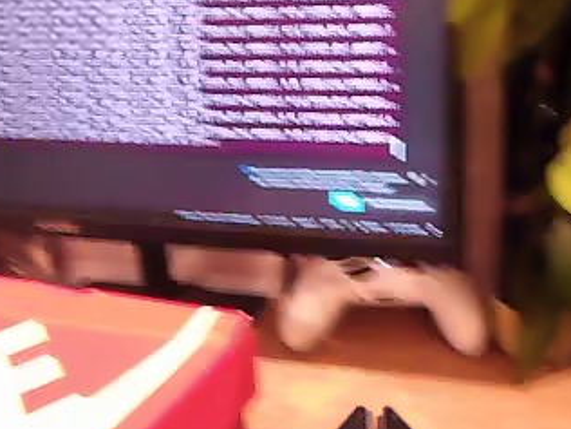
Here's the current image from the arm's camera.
Q: please estimate depth for the spot at pixel [261, 51]
A: About 495 millimetres.
Q: please estimate depth for the spot at pixel [284, 152]
A: About 507 millimetres.
Q: please estimate depth for the spot at pixel [282, 310]
A: About 644 millimetres.
Q: please estimate depth for the spot at pixel [398, 276]
A: About 628 millimetres.
Q: please estimate depth for the spot at pixel [508, 107]
A: About 557 millimetres.
